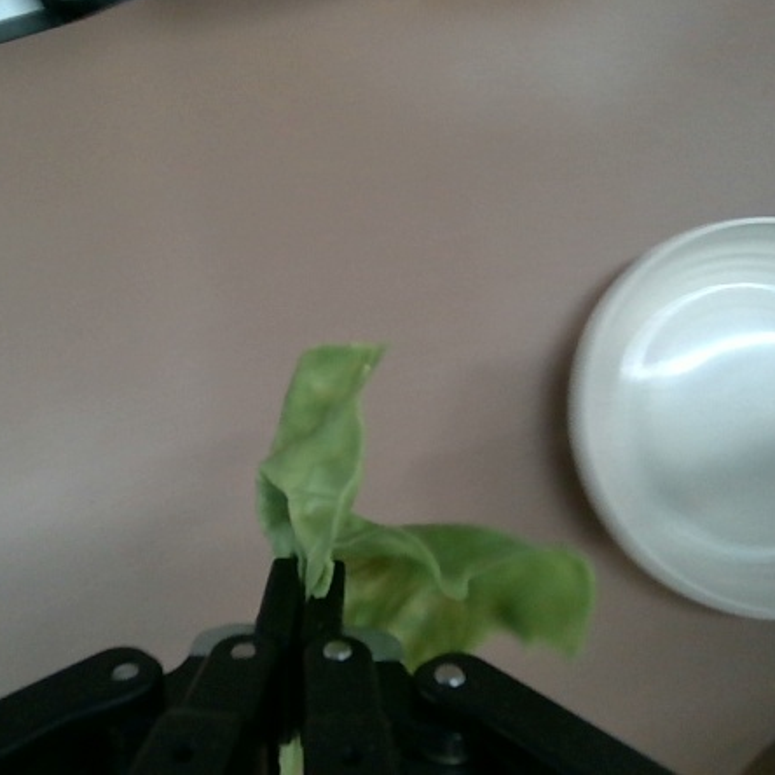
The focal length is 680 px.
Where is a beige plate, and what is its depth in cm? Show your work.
Location: (737, 419)
Opposite edges: (735, 220), (735, 613)
Apparent size = 613 − 220 = 393 px
Actual size ≈ 19.7 cm
Distance from the camera = focal length × actual size / apparent size = 680 × 19.7 / 393 = 34.1 cm
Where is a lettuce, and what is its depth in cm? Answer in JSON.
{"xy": [316, 470], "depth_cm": 14.6}
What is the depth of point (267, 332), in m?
0.373
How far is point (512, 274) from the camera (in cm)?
36.9
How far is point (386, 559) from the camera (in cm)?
15.5
